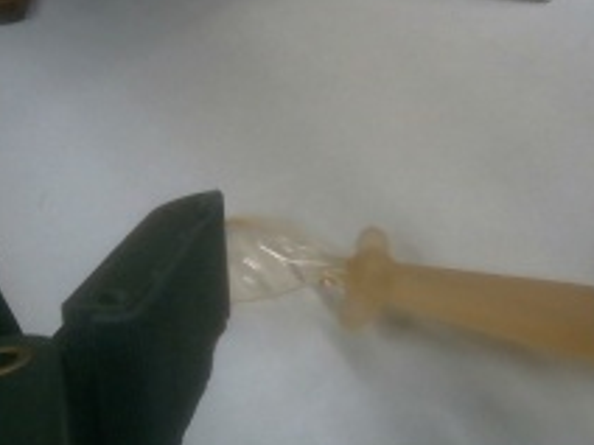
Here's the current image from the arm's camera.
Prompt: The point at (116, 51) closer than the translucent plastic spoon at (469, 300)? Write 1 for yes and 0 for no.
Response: 0

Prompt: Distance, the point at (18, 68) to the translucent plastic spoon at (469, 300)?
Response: Estimated: 0.180 m.

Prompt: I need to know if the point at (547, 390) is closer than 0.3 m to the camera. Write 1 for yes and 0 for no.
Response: 1

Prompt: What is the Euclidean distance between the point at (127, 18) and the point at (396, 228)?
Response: Best guess: 0.132 m.

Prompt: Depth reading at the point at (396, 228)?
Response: I'd estimate 0.172 m.

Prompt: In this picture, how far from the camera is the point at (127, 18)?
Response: It's about 0.229 m away.

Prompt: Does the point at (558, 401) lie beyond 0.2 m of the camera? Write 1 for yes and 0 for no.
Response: 0

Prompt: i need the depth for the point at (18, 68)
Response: 0.228 m or so.

